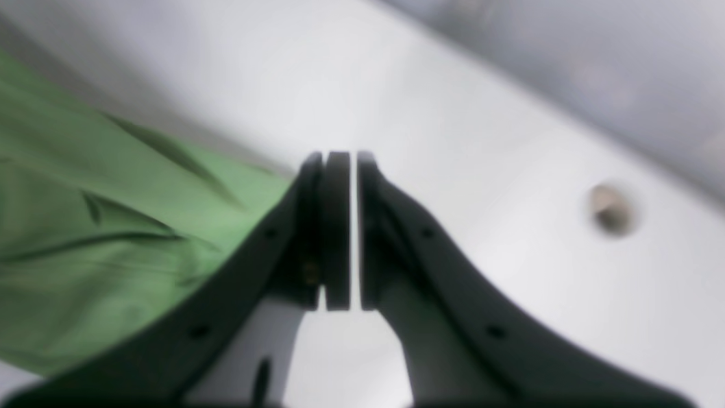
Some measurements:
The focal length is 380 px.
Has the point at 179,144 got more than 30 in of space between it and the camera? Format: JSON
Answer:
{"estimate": false}
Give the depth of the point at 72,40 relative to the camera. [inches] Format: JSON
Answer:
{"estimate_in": 15.9}
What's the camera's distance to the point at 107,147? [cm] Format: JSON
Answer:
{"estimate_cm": 38.7}
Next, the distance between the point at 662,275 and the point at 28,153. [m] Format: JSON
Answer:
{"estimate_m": 0.707}
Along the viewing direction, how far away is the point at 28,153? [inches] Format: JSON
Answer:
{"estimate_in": 14.6}
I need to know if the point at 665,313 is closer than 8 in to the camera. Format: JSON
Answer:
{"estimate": false}
